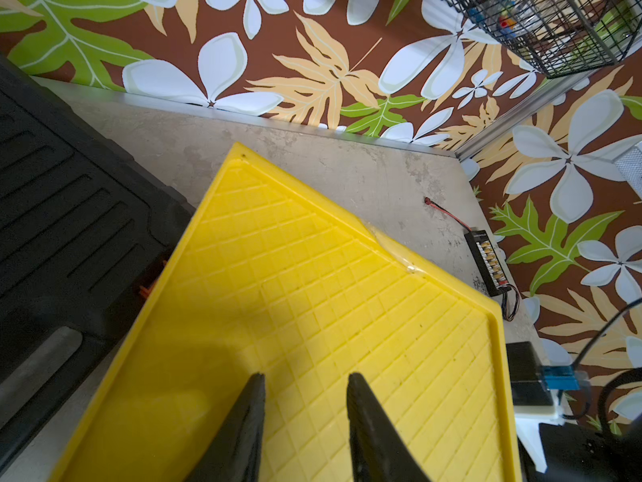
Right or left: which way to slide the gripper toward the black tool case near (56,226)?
Left.
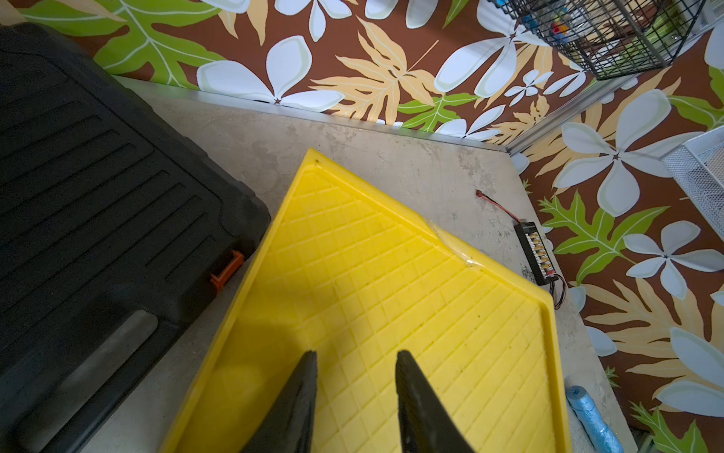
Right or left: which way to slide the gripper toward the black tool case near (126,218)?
Left.
